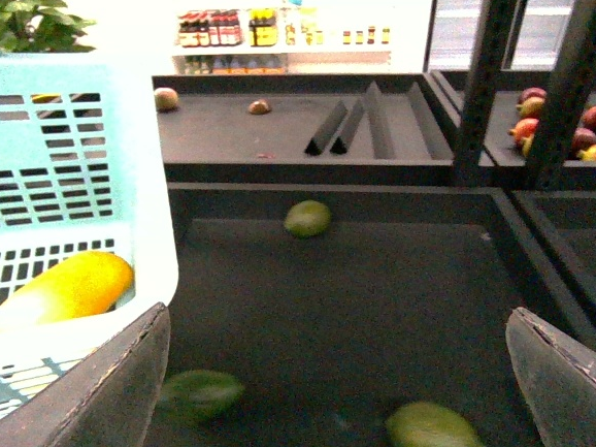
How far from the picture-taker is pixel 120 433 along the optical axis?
0.256 feet

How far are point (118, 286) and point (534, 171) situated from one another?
781 millimetres

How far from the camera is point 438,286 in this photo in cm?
68.1

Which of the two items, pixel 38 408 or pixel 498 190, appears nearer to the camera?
pixel 38 408

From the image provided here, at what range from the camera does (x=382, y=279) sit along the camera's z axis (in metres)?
0.701

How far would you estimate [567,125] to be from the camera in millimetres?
737

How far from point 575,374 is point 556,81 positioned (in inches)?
31.78

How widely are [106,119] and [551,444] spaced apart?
412mm

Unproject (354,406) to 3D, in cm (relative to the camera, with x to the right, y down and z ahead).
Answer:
(6.8, 22.1, 49.3)

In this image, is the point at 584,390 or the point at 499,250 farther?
the point at 499,250

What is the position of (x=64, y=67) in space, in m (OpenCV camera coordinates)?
(-0.201, -0.134, 0.356)

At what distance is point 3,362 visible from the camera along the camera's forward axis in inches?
7.47

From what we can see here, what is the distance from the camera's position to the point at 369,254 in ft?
2.481

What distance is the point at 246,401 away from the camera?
49.7 cm

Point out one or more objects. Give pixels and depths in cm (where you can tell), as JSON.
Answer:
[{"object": "mango", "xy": [72, 286], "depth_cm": 33.9}, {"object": "basket", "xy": [130, 182]}]

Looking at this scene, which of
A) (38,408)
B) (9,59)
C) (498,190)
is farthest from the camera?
(498,190)

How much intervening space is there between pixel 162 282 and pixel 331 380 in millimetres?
360

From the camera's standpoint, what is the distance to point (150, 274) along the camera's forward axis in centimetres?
23.2
